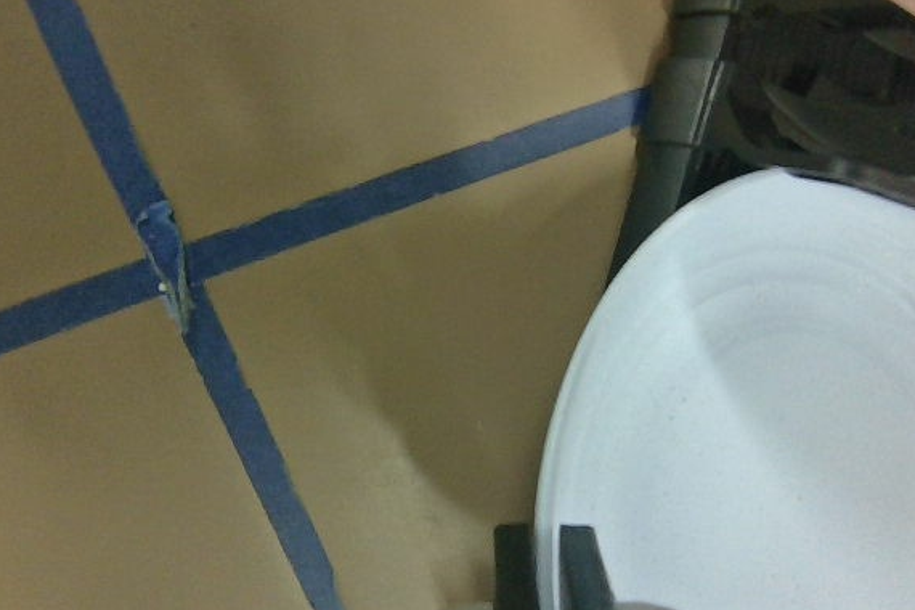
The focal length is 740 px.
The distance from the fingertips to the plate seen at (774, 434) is 0.077 metres.
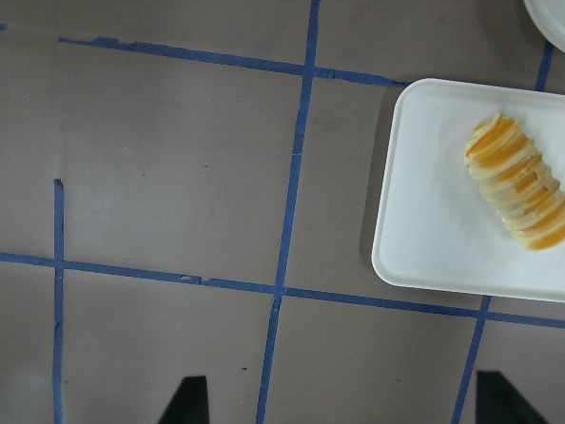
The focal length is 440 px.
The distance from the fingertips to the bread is 0.342 metres.
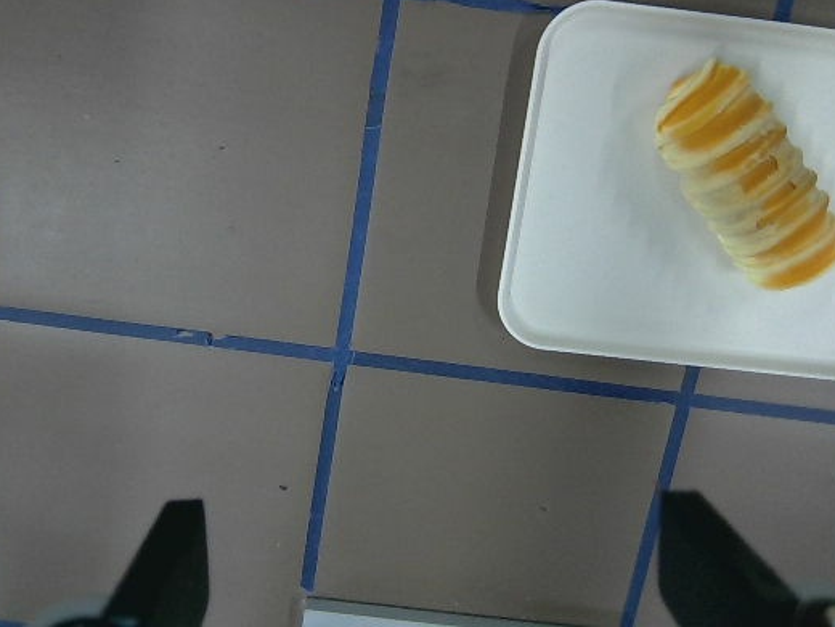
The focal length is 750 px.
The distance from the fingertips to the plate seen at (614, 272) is 0.360 metres.
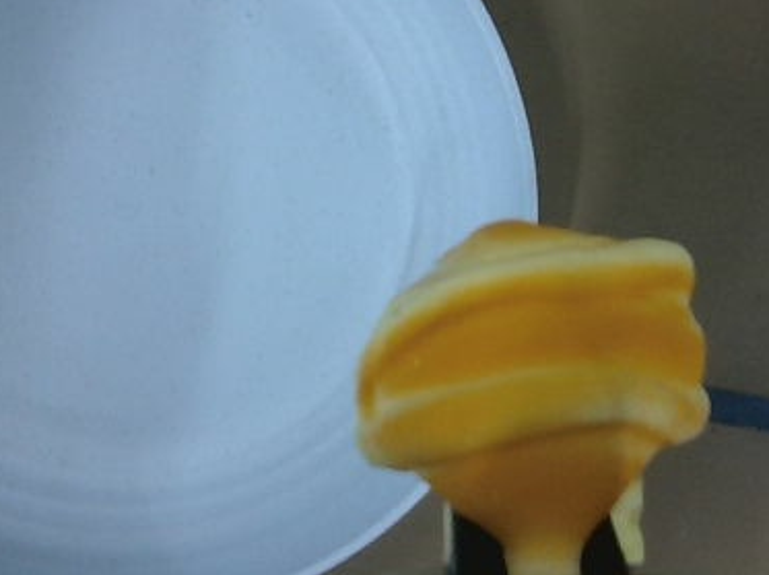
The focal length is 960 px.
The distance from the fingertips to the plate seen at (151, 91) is 0.134 metres.
